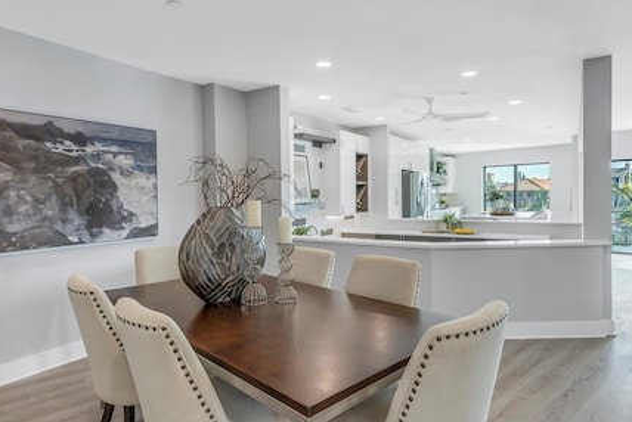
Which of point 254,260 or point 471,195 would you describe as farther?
point 471,195

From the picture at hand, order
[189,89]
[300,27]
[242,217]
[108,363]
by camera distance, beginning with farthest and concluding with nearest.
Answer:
[189,89], [300,27], [242,217], [108,363]

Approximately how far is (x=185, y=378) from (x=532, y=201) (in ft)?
35.7

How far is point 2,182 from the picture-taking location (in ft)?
9.85

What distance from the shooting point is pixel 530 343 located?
366 centimetres

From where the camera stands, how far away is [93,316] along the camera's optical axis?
6.37ft

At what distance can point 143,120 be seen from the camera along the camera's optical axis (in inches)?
156

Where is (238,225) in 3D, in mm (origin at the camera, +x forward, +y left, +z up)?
(2301, 413, -74)

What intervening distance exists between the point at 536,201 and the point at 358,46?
29.1ft

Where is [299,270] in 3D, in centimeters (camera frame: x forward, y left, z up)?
(303, 12, -42)

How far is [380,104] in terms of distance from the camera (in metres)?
5.36

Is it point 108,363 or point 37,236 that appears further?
point 37,236

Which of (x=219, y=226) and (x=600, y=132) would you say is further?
(x=600, y=132)

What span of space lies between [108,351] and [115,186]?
2.06 meters

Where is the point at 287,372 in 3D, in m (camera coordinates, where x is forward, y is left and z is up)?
(1.39, 0.09, -0.53)

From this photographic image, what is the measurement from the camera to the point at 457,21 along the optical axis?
2872 mm

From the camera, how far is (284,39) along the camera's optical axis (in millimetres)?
3202

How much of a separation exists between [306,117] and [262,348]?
483 cm

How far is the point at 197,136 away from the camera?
4.45 meters

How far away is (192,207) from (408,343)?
10.7ft

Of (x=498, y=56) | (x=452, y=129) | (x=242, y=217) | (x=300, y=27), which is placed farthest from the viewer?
(x=452, y=129)

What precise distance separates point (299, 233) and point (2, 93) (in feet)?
9.45

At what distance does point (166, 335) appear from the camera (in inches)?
53.5
